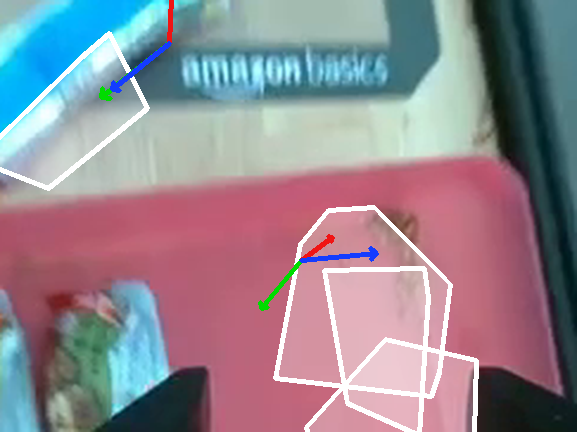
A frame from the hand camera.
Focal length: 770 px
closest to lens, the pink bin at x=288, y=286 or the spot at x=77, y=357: The spot at x=77, y=357.
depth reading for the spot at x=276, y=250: 311 millimeters.
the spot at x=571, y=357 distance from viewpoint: 330 millimeters.
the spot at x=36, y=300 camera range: 275 millimeters.
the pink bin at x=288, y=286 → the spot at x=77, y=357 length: 91 millimeters.
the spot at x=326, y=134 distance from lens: 330 millimeters.
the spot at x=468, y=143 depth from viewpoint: 355 millimeters.
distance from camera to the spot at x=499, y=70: 355 millimeters.
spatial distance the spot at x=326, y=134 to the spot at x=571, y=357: 142 millimeters.
